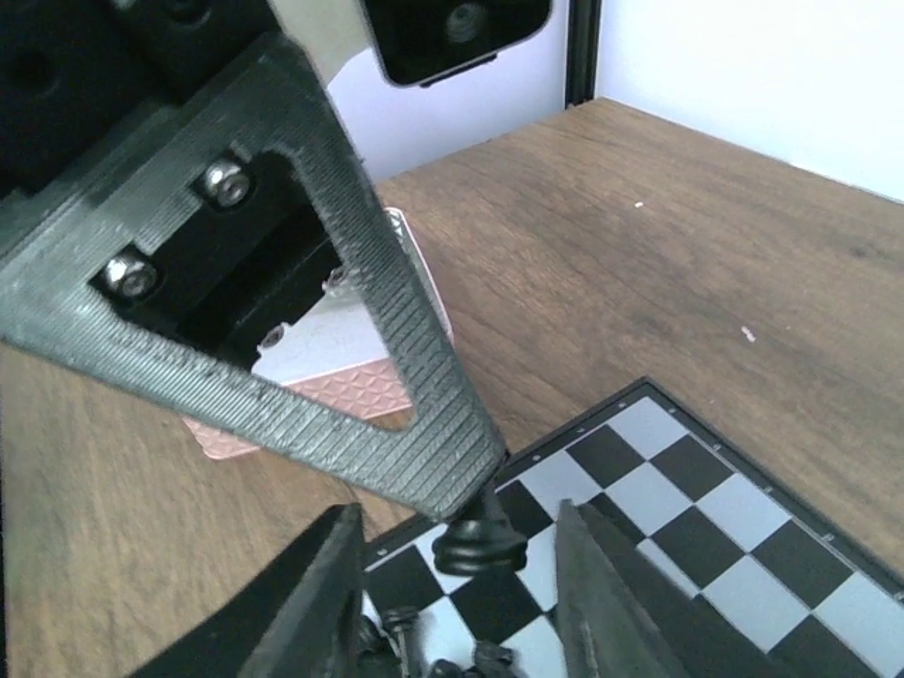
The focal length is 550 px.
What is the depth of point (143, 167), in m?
0.080
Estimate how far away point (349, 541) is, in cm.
8.6
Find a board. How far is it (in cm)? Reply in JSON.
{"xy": [795, 593], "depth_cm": 24.2}
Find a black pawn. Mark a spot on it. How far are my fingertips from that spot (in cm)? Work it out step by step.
Where the fingertips would meet: at (458, 537), depth ≈ 9.5 cm
Black pawn: at (478, 543), depth ≈ 8.6 cm
Forward = object depth − fingertip depth = 8.6 − 9.5 = -0.9 cm
Right of the fingertips ≈ 0.3 cm
Down from the fingertips ≈ -0.2 cm
Straight-line distance = √(forward² + right² + down²) = √((-0.9)² + 0.3² + (-0.2)²) = 1.0 cm
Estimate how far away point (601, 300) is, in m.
0.422
